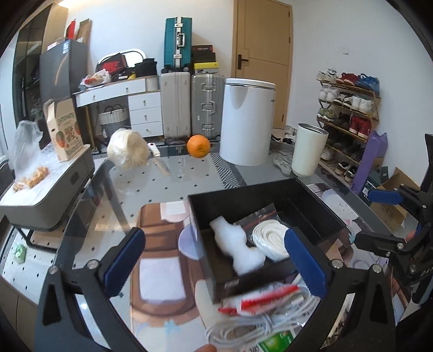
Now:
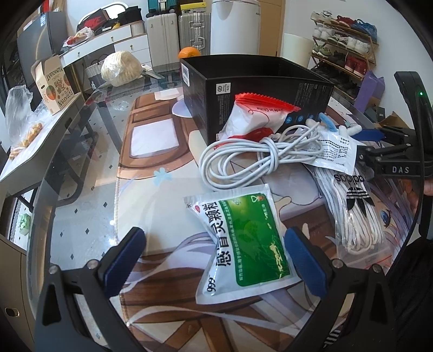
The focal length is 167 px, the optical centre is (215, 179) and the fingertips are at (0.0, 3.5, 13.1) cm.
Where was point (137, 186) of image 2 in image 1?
[149, 332]
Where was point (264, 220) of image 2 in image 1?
out of view
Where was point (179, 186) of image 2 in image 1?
[187, 339]
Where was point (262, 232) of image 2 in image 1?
out of view
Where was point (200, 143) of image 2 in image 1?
[206, 298]
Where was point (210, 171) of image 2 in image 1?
[213, 337]
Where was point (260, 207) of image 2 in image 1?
out of view
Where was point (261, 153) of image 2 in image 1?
[257, 324]
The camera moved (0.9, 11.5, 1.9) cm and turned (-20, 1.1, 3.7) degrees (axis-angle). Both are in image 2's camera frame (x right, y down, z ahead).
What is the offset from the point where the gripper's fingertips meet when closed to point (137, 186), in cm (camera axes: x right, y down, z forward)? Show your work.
Match in image 1: (149, 332)
Lens distortion: too large to triangulate
Depth by eye ≈ 14.2 cm
Right of the camera ≈ -7.2 cm
Down from the camera ≈ 0.6 cm
From the fingertips = (right, down, depth) - fingertips = (-7.2, 0.6, 14.2) - (0.0, 3.5, 13.1) = (-7.2, -2.9, 1.1) cm
Between the fingers? no
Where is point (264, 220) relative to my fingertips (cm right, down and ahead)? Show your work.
Match in image 1: out of view, so can't triangulate
Depth by eye ≈ 11.2 cm
Right of the camera ≈ 3.4 cm
Down from the camera ≈ 2.9 cm
From the fingertips = (right, down, depth) - fingertips = (3.4, 2.9, 11.2) - (0.0, 3.5, 13.1) = (3.4, -0.6, -1.9) cm
Between the fingers? maybe
